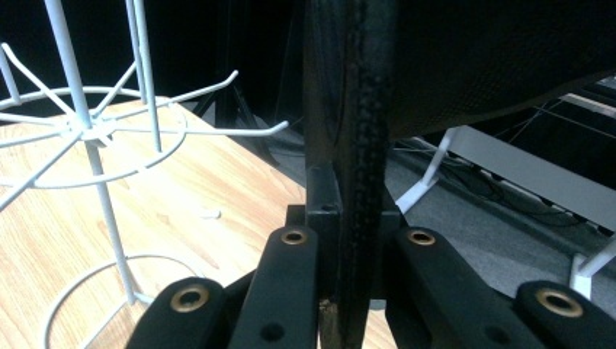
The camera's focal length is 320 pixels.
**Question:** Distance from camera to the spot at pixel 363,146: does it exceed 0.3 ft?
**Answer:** Nope

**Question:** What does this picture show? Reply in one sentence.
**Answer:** A black gripper holds a dark item above a light wooden surface, with a white wire rack standing on the left.

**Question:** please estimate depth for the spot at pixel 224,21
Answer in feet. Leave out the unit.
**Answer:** 4.4

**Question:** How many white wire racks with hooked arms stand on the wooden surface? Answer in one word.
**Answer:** One

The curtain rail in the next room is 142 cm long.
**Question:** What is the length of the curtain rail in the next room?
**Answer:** The curtain rail in the next room is 142 cm long.

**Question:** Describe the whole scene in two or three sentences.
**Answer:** Black gripper fingers reach in from the bottom of the view and close around something dark that extends upward. To the left, a white wire rack with hooked arms stands on a light wood-grain surface. The background is dark, with grey flooring and white metal legs and a bar visible on the right.

